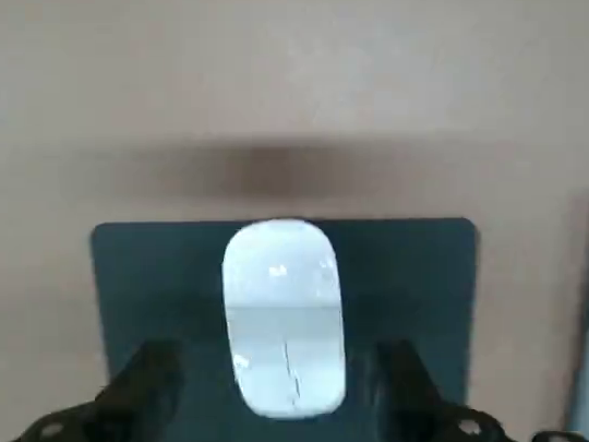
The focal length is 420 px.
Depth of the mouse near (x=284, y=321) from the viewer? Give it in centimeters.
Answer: 20.8 cm
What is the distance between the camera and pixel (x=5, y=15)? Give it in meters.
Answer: 0.207 m
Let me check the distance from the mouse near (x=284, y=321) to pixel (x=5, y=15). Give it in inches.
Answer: 7.9 in
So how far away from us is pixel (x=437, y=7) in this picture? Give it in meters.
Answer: 0.195 m
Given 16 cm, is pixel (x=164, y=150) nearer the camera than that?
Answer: no
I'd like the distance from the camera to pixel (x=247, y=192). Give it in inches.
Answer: 8.7 in
